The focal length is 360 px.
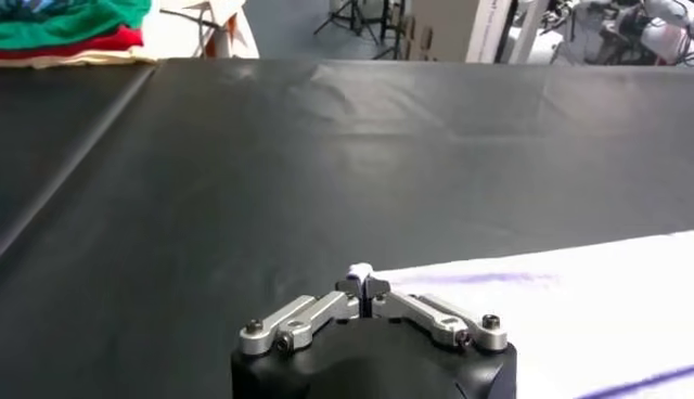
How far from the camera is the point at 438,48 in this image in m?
1.474

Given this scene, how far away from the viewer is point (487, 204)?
0.304 metres

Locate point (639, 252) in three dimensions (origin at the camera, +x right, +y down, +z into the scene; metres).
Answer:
(0.221, 0.039, 0.267)

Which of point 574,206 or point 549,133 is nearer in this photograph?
point 574,206

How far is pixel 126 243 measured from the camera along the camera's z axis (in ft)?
0.820

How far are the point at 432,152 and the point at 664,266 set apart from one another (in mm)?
201

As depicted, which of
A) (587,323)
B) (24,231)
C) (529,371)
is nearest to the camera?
(529,371)

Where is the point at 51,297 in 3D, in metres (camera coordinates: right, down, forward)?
(-0.181, 0.059, 0.216)

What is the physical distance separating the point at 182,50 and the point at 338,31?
297.4 cm

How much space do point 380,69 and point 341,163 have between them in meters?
0.229

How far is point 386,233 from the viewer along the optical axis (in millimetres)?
271

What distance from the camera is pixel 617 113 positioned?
17.68 inches

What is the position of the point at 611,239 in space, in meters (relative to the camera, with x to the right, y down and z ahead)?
(0.211, 0.030, 0.282)

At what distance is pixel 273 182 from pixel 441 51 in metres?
1.371

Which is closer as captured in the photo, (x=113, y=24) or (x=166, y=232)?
(x=166, y=232)

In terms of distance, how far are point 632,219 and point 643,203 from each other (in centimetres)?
3.4

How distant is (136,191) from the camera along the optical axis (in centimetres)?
29.0

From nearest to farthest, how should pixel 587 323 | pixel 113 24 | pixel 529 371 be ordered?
pixel 529 371, pixel 587 323, pixel 113 24

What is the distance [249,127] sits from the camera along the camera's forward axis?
372 millimetres

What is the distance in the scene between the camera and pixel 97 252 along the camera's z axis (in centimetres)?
24.3

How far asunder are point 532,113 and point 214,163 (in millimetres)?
373

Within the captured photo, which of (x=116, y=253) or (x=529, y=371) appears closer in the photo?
(x=529, y=371)

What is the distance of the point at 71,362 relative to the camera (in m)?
0.188
